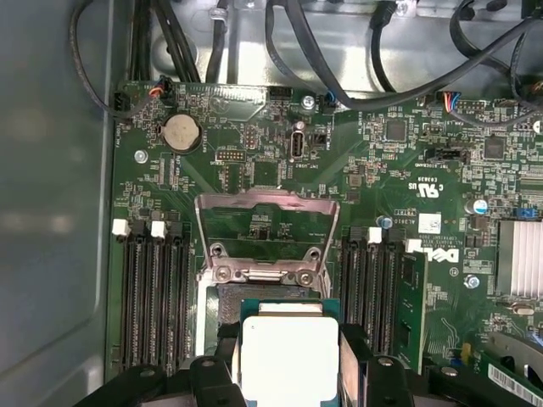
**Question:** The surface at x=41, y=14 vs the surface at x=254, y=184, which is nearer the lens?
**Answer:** The surface at x=41, y=14.

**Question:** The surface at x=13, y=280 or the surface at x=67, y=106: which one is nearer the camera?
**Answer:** The surface at x=13, y=280.

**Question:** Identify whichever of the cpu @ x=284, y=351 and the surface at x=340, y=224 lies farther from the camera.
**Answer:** The surface at x=340, y=224.

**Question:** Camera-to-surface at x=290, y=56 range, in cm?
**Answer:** Roughly 21.0 cm.

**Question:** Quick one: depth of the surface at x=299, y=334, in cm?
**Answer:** Roughly 14.1 cm.

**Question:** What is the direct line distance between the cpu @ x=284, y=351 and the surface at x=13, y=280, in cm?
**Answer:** Roughly 11.0 cm.

